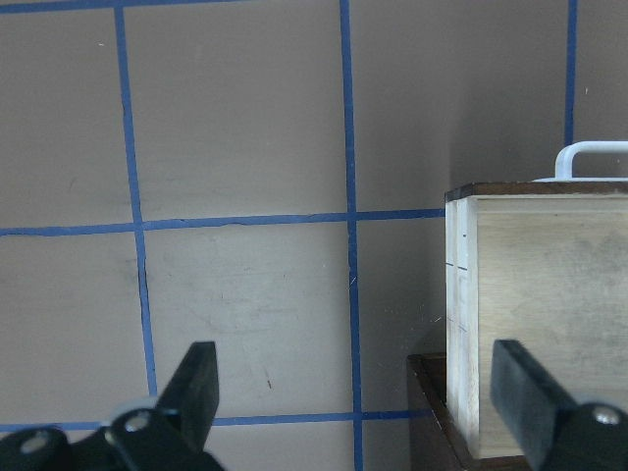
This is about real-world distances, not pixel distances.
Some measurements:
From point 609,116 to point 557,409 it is 50 cm.
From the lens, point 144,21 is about 49 cm away.
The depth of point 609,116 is 50 cm.
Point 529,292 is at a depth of 40 cm.
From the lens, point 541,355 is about 40 cm away.
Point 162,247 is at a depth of 52 cm.
